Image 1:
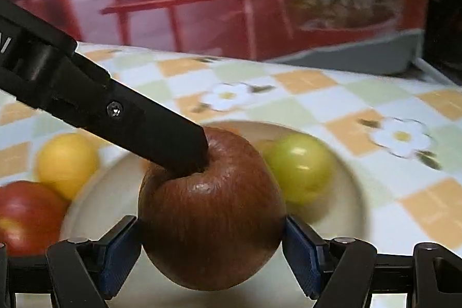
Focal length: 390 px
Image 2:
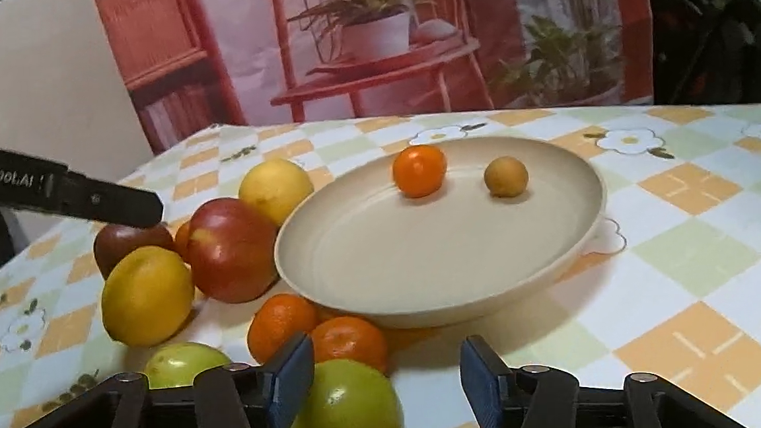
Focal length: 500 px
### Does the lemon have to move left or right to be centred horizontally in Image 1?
Right.

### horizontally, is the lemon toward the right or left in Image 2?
Left.

